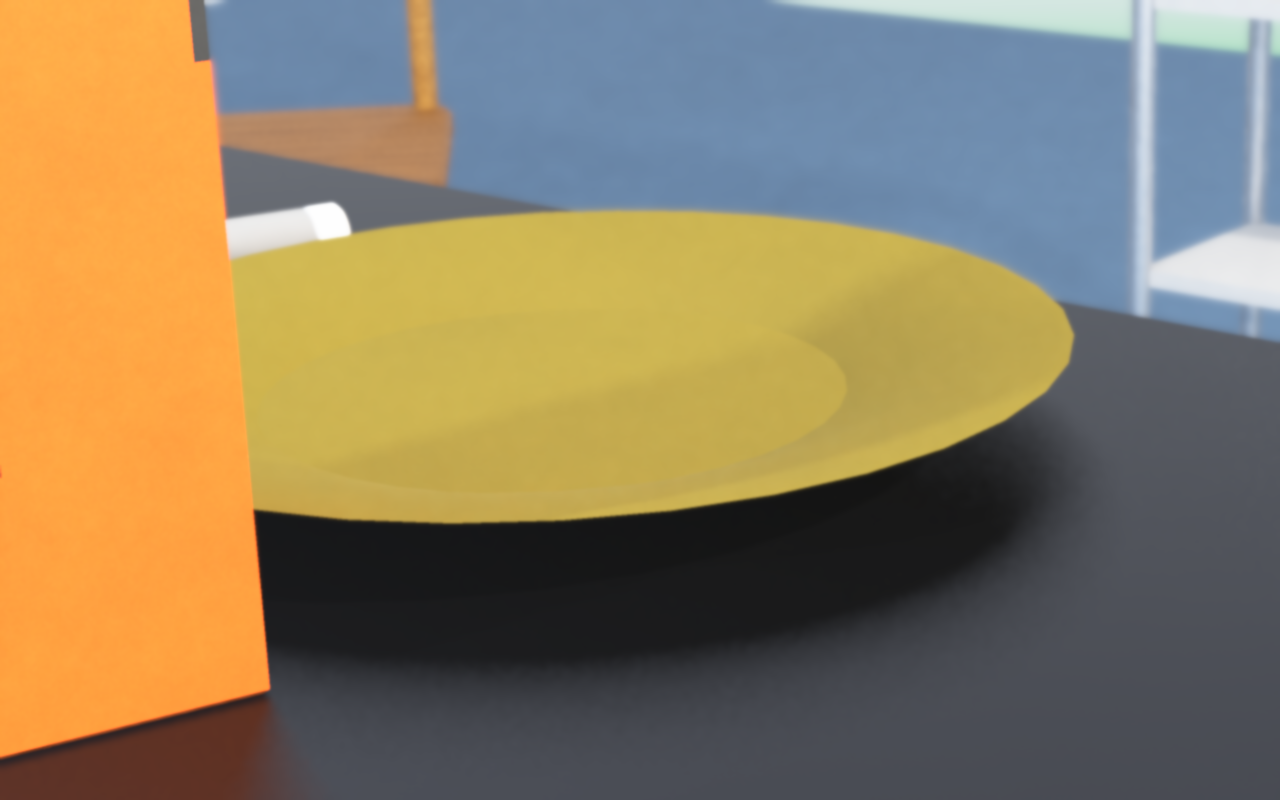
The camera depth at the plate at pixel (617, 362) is 55.8 centimeters.
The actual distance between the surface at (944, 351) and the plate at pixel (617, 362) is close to 7.1 centimeters.
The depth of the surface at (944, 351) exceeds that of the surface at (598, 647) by 10.8 centimeters.
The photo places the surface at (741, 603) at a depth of 44.0 centimeters.
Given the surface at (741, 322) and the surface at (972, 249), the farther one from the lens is the surface at (972, 249).
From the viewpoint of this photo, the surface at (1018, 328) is 53.4 centimeters away.
